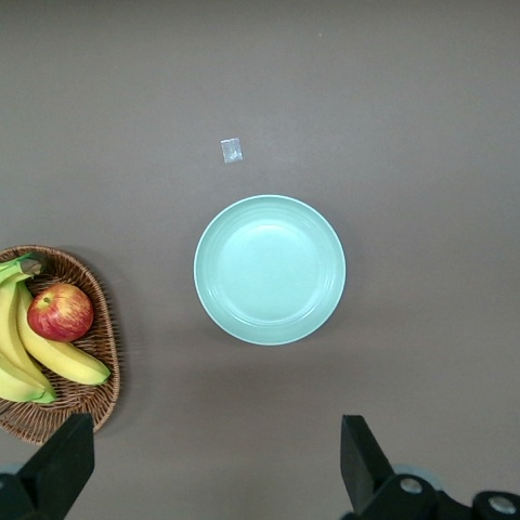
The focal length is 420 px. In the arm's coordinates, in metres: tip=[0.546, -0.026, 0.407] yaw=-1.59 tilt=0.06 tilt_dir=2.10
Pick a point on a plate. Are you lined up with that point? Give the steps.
Plate: at (269, 262)
Spot straight below the gripper: (253, 274)
Offset right in the picture ≈ 0.021 m
Offset up in the picture ≈ 0.015 m
Picture right, in the arm's axes = (cos(yaw), sin(yaw)) = (cos(-1.59), sin(-1.59)) = (-0.019, -1.000)
Picture up, in the arm's axes = (-sin(yaw), cos(yaw)) = (1.000, -0.019)
Move = offset right × picture right + offset up × picture up = 0.021 × (-0.019, -1.000) + 0.015 × (1.000, -0.019) = (0.015, -0.021) m
Goal = tip + move = (0.546, -0.026) + (0.015, -0.021) = (0.561, -0.047) m
Length of the move = √(0.015² + (-0.021)²) = 0.026 m
Lined up (within 0.02 m)? 0.026 ≥ 0.02, so no
